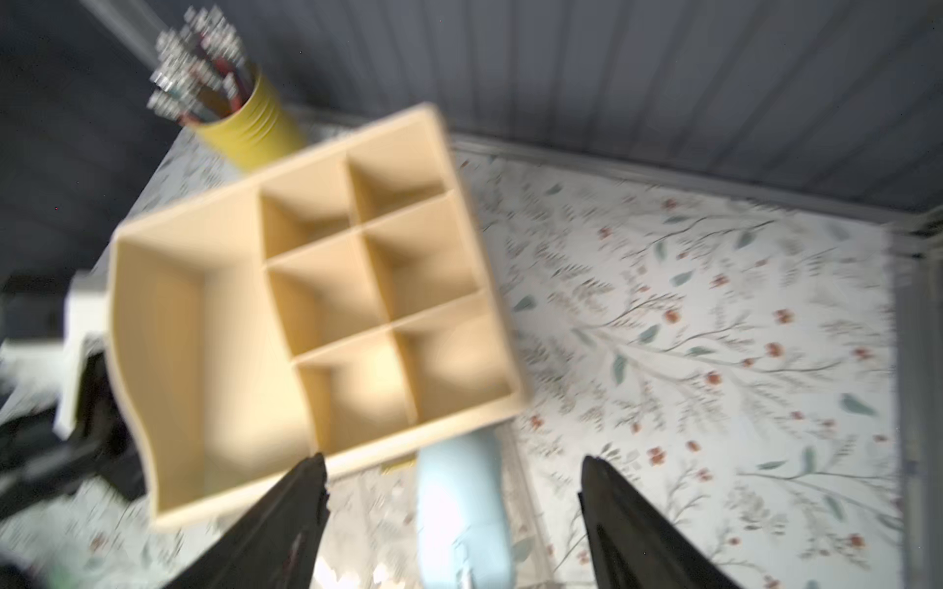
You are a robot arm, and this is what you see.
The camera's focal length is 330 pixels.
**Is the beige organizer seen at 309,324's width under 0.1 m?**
no

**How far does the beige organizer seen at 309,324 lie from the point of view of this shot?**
203 mm

